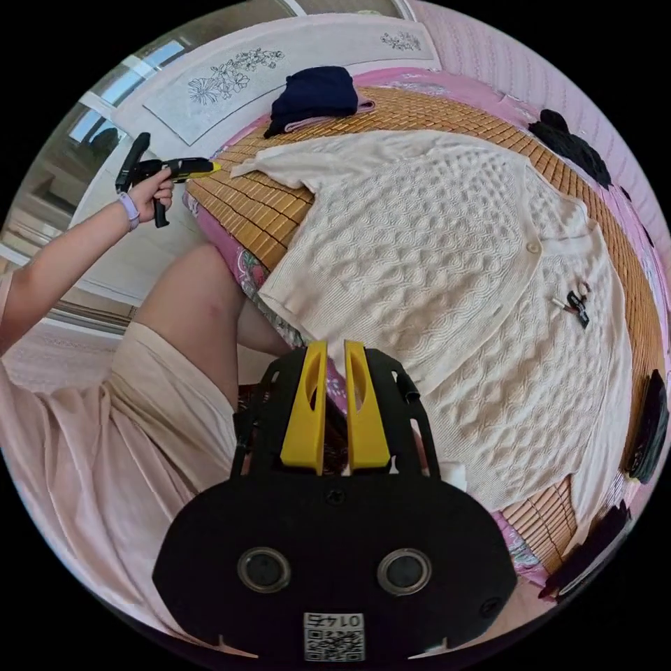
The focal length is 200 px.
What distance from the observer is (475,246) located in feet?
0.495

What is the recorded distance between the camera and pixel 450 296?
0.497 feet

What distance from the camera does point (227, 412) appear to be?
21.1 cm

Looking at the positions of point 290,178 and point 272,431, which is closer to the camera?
point 272,431

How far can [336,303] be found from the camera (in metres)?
0.178

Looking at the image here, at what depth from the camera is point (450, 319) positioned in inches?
5.81

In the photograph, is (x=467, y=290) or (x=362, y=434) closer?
(x=362, y=434)

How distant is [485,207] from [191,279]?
0.402m

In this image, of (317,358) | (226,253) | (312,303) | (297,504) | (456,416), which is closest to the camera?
(297,504)

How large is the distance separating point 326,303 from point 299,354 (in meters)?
0.089

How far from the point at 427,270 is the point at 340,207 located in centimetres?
12.3

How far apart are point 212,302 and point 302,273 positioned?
0.521 ft

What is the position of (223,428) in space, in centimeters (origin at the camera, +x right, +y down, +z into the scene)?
(-13.4, 10.3, 19.8)

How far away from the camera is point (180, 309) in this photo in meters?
0.212

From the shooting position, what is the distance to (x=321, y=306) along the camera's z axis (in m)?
0.181

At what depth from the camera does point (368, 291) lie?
6.81 inches

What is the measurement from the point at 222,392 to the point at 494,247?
1.154ft

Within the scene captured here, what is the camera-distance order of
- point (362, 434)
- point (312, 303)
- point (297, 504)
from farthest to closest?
point (312, 303)
point (362, 434)
point (297, 504)

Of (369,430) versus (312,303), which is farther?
(312,303)

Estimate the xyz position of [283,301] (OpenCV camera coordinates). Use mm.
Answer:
(-52, -40, 189)

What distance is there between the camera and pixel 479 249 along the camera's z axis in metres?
0.149

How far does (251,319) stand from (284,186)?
0.241 meters

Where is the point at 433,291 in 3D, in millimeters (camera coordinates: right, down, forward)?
(86, -44, 158)
